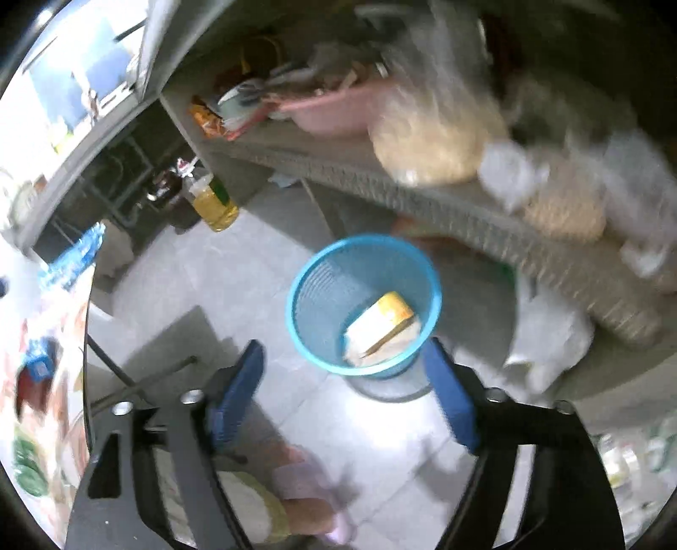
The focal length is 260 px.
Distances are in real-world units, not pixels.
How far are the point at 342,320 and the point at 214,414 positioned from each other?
368 millimetres

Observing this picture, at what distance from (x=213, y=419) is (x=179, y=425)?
0.01 metres

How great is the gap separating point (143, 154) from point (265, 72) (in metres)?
0.82

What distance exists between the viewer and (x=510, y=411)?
2.71 inches

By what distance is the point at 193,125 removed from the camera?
709 mm

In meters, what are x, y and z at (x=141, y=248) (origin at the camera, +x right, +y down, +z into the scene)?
(-1.271, -0.191, 1.235)

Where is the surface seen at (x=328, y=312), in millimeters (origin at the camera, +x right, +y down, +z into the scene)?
(-29, 54, 419)

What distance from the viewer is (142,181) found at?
3.370 feet

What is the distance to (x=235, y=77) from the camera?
0.62m

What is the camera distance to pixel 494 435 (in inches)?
2.39

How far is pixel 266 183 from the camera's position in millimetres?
1052

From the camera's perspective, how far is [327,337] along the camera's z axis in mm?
399

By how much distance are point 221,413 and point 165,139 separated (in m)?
1.53

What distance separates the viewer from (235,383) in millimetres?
91

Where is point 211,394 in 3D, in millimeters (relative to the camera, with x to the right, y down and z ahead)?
(-50, 43, 81)

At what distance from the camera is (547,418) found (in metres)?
0.06
